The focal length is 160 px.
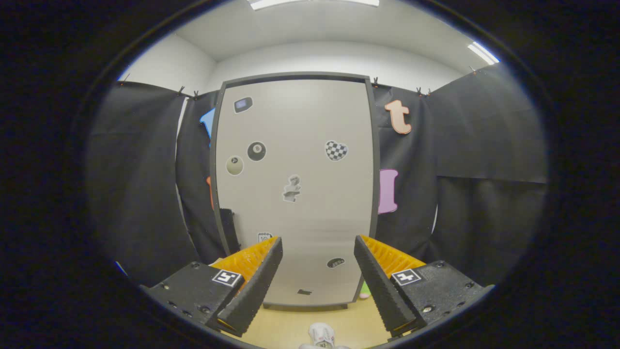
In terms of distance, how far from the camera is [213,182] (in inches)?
12.65

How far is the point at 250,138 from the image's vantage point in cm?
32.7

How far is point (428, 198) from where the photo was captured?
753 mm

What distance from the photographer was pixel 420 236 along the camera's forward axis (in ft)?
2.471

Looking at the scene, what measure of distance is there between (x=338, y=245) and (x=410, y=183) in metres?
0.665

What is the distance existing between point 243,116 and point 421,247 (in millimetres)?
1217

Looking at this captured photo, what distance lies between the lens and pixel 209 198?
0.865 meters

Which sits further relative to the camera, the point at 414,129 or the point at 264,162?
the point at 414,129

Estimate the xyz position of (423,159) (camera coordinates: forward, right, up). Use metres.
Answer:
(0.761, 0.647, 0.112)

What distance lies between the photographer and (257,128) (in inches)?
12.89

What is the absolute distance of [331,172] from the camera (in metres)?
0.333

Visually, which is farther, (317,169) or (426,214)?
(426,214)

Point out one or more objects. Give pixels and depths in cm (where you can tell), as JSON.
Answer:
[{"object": "white shoe", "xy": [321, 335]}, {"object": "shoe cabinet", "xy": [295, 145], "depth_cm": 33.0}]

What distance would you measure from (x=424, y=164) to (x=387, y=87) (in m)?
0.615

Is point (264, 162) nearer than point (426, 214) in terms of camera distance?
Yes

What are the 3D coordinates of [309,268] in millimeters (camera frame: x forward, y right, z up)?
(336, -12, -276)

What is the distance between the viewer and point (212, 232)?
0.852m

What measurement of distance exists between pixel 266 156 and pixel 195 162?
2.978ft
